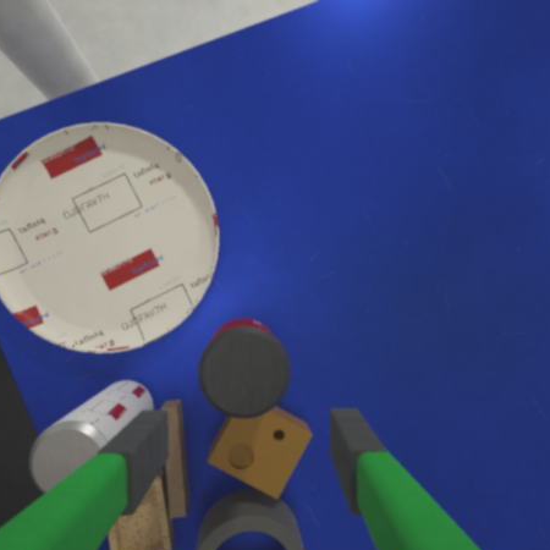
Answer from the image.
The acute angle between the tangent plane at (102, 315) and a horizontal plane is 0°.
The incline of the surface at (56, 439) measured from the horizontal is 1°.
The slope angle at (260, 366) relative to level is 0°.
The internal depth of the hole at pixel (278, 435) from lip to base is 0.8 inches.
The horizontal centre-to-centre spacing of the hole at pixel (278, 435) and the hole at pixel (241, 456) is 1.5 inches.
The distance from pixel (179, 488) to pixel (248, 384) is 6.3 inches.
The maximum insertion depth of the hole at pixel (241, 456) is 0.2 inches.
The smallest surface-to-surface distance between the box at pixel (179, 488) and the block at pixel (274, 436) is 1.0 inches.
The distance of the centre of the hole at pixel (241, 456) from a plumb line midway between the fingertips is 3.7 inches.
